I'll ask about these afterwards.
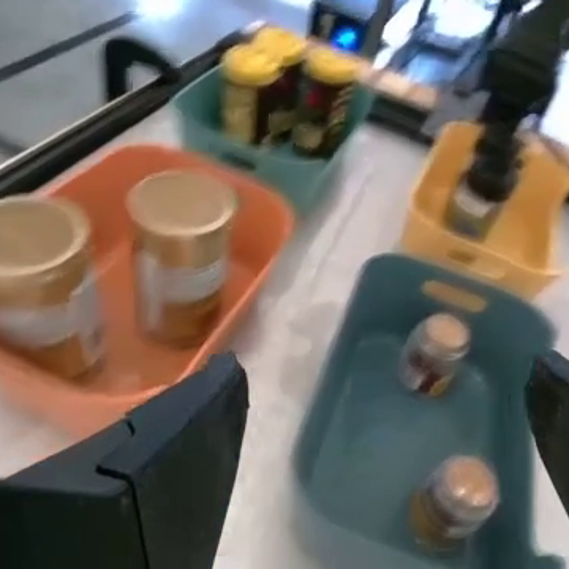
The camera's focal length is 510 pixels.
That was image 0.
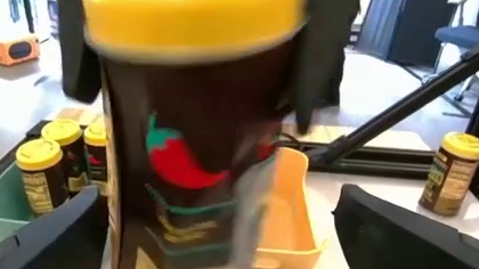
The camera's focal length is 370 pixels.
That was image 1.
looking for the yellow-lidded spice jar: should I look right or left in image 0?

left

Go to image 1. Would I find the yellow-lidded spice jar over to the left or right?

right

